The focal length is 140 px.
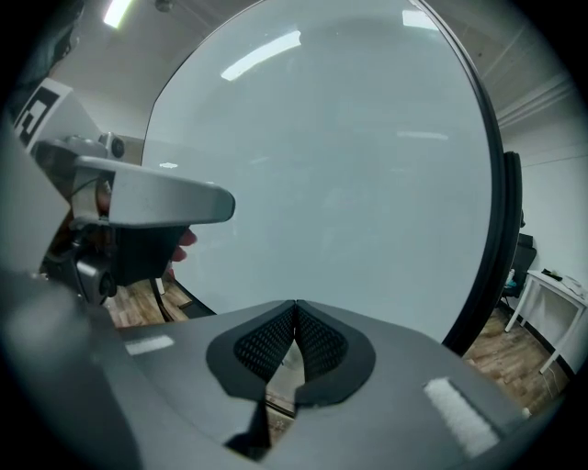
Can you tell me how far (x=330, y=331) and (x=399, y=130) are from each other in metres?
0.166

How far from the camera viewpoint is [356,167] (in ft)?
0.377

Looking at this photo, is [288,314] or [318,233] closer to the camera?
[288,314]

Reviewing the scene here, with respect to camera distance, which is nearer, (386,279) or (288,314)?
(288,314)

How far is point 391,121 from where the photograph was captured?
0.093 m

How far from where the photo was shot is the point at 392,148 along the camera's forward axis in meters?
0.098

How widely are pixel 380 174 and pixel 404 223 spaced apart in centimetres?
4.9

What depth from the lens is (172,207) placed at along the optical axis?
61 mm

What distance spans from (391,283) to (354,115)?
0.167m

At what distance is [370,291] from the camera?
0.123 metres

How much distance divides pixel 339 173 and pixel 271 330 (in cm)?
13.5

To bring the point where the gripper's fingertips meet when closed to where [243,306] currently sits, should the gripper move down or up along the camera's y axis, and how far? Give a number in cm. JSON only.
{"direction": "down", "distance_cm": 7.1}

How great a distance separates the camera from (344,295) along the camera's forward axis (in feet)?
0.445

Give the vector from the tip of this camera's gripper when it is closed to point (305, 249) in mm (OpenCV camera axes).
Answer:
(18, -35, 41)

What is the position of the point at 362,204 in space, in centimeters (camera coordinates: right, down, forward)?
(6.1, -2.6, 11.8)

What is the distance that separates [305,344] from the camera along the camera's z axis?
0.081m

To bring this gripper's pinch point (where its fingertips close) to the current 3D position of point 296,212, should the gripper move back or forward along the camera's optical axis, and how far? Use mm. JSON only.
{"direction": "forward", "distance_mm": 39}

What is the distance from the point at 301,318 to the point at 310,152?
0.145 metres

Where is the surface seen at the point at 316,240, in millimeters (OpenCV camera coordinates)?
(22, 9, 141)

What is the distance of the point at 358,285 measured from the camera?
12.8cm

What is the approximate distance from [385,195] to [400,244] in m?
0.046

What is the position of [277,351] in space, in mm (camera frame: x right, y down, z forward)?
(-12, 79, 75)

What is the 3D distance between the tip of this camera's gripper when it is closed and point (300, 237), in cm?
6.4

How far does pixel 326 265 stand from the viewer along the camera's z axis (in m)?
0.140
